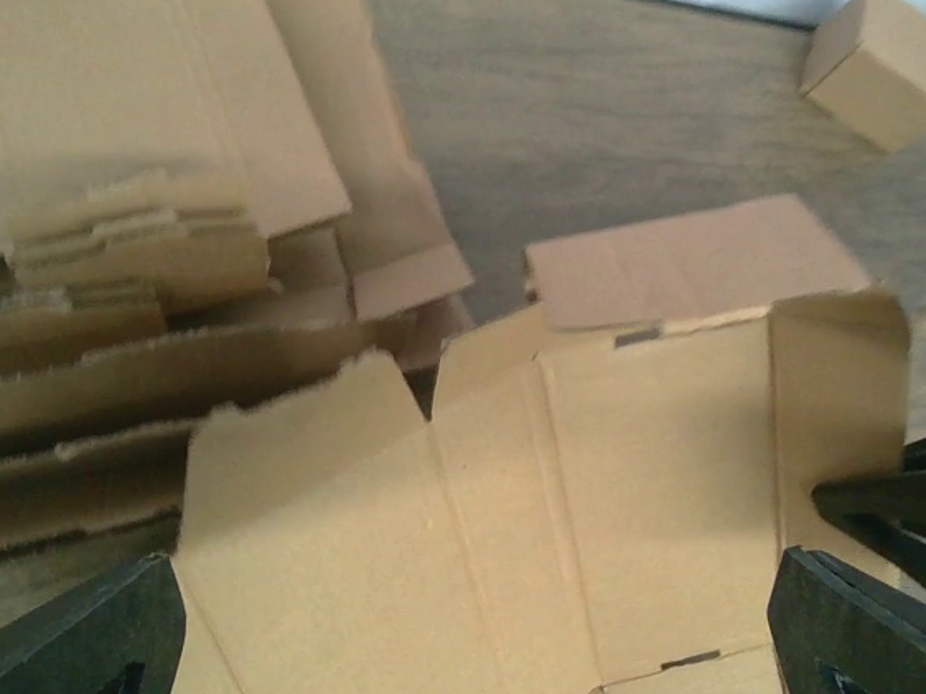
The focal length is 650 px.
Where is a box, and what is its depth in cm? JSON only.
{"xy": [882, 61], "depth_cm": 53.3}
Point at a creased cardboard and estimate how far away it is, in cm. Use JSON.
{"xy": [526, 549], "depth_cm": 26.3}
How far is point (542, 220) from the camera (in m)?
0.416
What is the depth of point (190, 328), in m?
0.292
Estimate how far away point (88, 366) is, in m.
0.207
